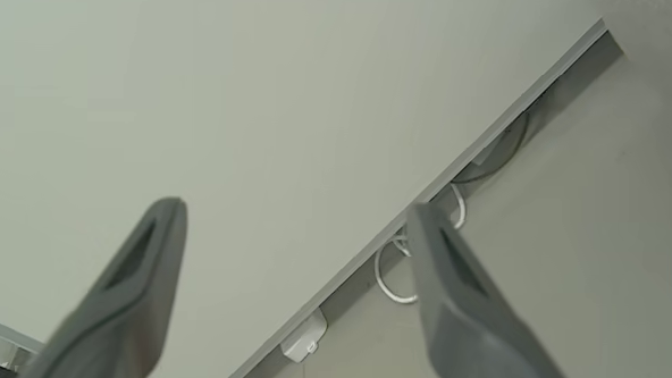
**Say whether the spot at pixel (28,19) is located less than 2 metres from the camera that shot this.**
Yes

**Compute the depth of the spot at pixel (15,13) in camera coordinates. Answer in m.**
It's roughly 0.630 metres from the lens.

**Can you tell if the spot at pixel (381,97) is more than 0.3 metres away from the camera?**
Yes

